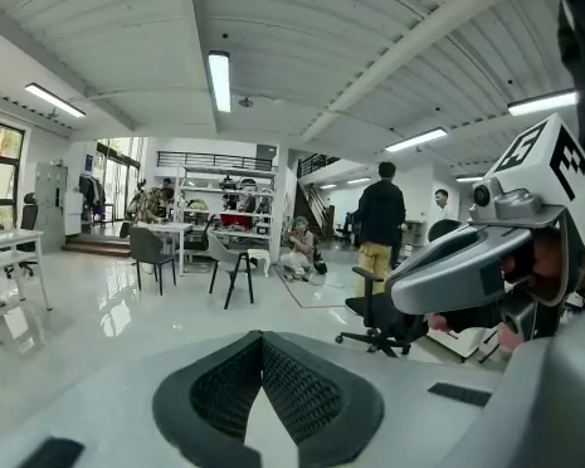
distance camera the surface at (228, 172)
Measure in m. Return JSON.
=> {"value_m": 3.50}
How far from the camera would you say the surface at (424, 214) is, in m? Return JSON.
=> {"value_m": 4.58}
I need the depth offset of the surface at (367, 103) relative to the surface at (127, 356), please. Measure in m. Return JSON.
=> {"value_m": 1.73}
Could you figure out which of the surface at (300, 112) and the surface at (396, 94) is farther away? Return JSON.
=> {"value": "surface at (300, 112)"}
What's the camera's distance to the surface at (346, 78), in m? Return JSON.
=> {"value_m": 2.08}
